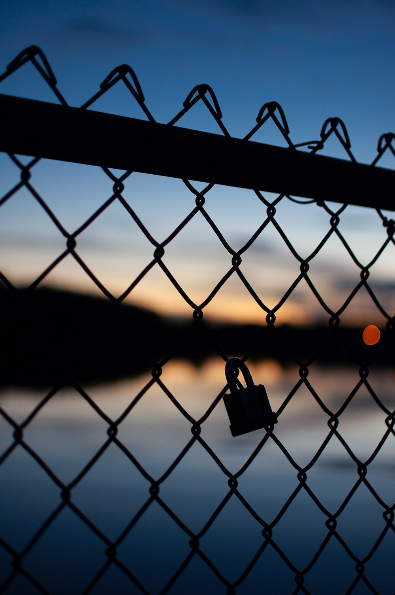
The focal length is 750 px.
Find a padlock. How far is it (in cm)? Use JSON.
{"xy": [245, 401], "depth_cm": 55.8}
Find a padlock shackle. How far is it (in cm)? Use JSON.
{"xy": [232, 374], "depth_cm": 58.1}
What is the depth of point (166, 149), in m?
0.549
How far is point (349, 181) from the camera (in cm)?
64.9
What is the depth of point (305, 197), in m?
0.630
